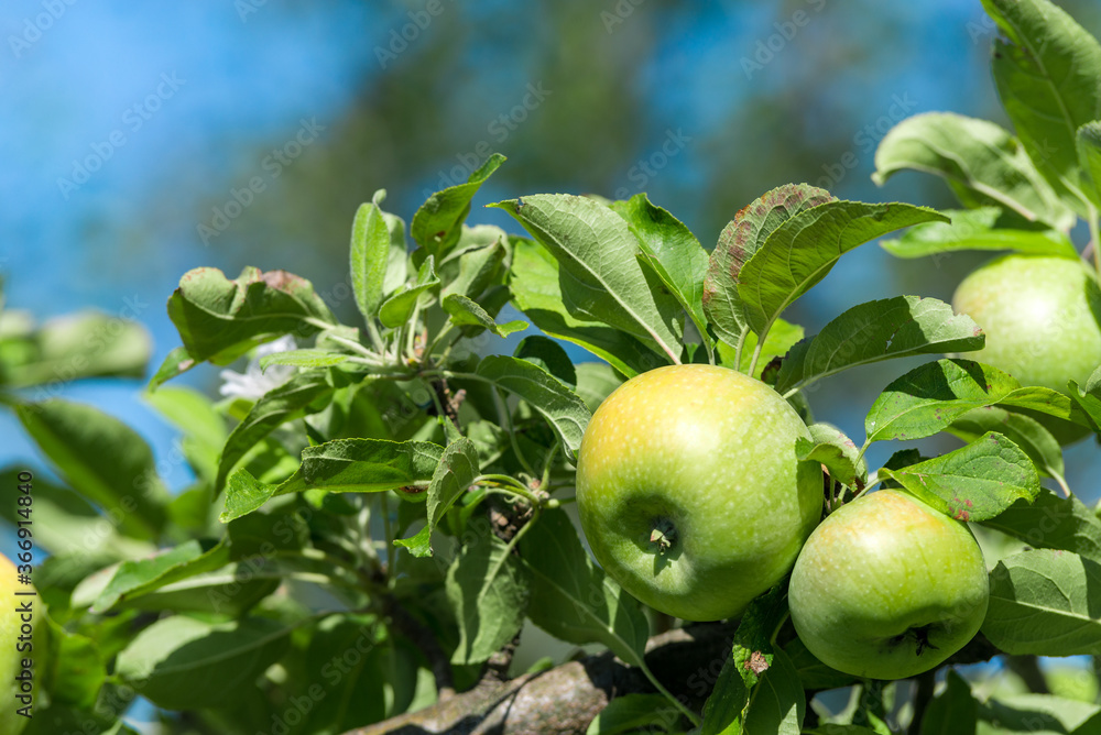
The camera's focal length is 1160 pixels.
depth at the brown-spotted leaf at (241, 311) (inches): 13.8
object width the small green fruit at (696, 489) (inches): 2.5
